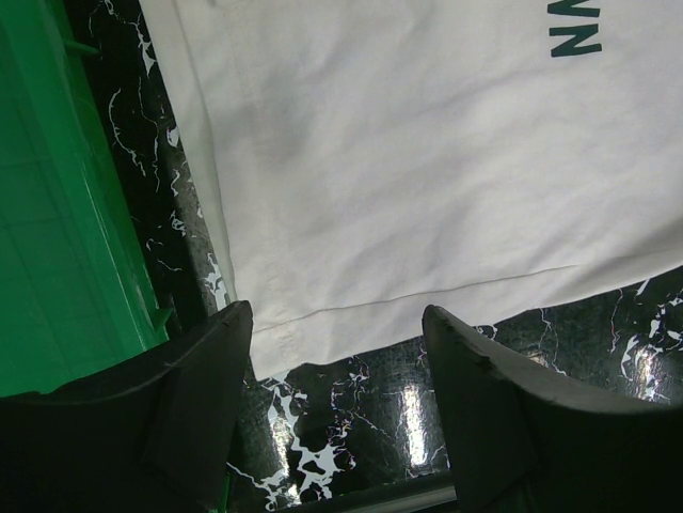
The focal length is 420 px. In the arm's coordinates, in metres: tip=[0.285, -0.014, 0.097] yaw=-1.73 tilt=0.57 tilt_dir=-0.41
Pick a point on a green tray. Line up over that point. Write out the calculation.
Green tray: pixel (79, 309)
Spot straight below the gripper: (315, 247)
Offset right in the picture ≈ -0.128 m
Offset up in the picture ≈ -0.032 m
Picture right, in the arm's axes = (cos(yaw), sin(yaw)) = (cos(-1.73), sin(-1.73)) = (-0.159, -0.987)
Picture up, in the arm's axes = (-sin(yaw), cos(yaw)) = (0.987, -0.159)
Move = offset right × picture right + offset up × picture up = -0.128 × (-0.159, -0.987) + (-0.032) × (0.987, -0.159) = (-0.011, 0.131) m
Target = tip + move = (0.285, -0.014) + (-0.011, 0.131) = (0.274, 0.117) m
Distance to move = √((-0.011)² + 0.131²) = 0.131 m
Lined up to begin with (within 0.02 m)? 0.131 ≥ 0.02, so no
